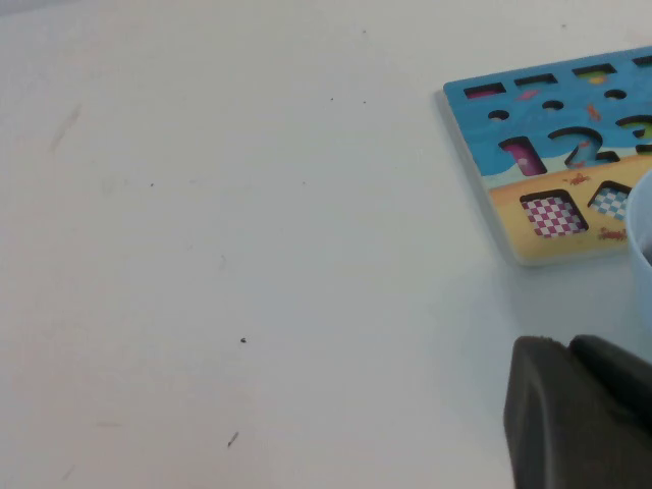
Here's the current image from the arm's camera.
Point (149, 436) is how far from the camera? Measure in millimetres. Format: JSON Answer: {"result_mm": 262}
How far away from the viewer does point (494, 201) sit? Measure in millimetres. Format: JSON Answer: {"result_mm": 331}
How far away from the viewer does point (174, 157) sit? Measure in millimetres. Format: JSON Answer: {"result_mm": 418}
Is the gap between the camera and point (532, 410) smaller than 200mm? Format: JSON Answer: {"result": true}
What's the depth of point (505, 59) in this frame? Measure in millimetres. Format: JSON Answer: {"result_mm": 445}
Is the distance from the camera to point (390, 453) smaller than the distance from the camera to point (183, 217)? Format: JSON Answer: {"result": true}
Please estimate how far point (149, 436) lies from point (390, 453). Measure in millimetres. Format: JSON Answer: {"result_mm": 102}
